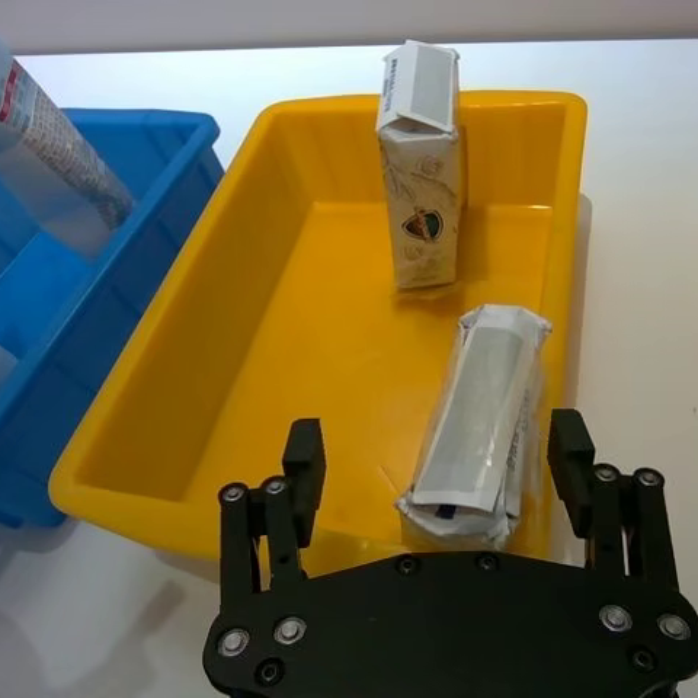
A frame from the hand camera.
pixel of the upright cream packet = (423,176)
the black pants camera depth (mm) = black pants not visible
